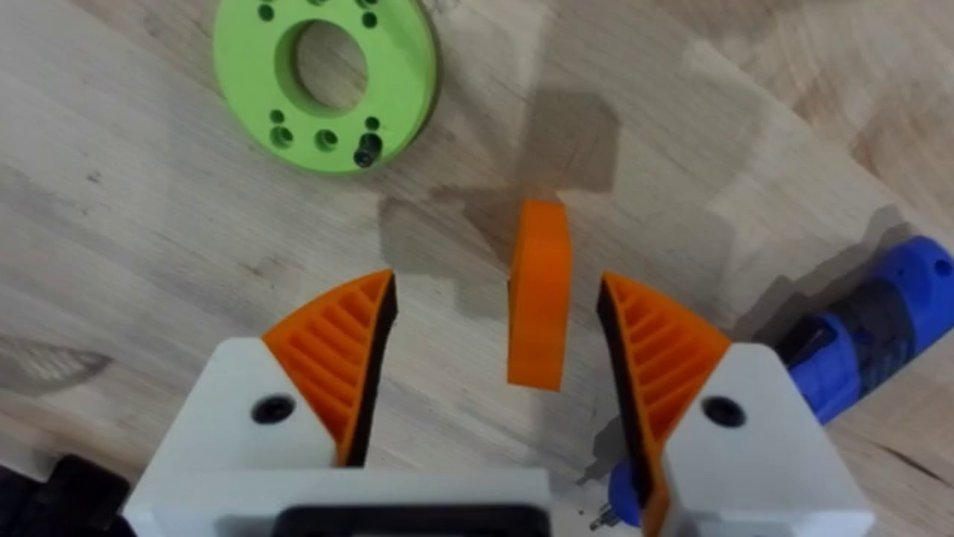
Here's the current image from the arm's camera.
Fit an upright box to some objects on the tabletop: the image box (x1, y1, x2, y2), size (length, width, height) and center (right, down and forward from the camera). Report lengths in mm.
- orange plastic block: [508, 200, 572, 391], [41, 23, 90], [25, 3, 228] mm

